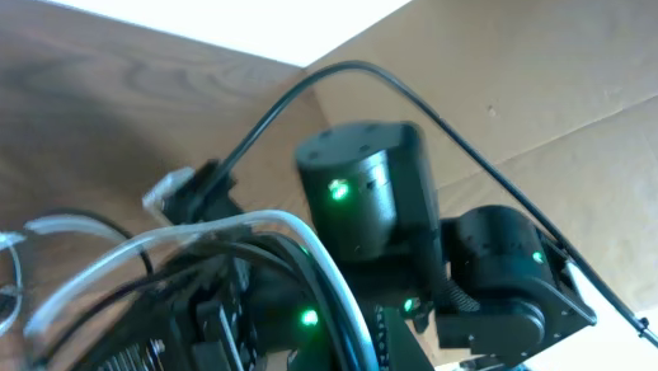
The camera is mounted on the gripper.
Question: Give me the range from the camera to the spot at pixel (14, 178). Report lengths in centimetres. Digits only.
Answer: 37.7

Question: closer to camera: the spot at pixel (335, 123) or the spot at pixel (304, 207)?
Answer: spot at pixel (304, 207)

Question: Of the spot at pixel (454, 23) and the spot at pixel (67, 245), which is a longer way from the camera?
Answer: spot at pixel (454, 23)

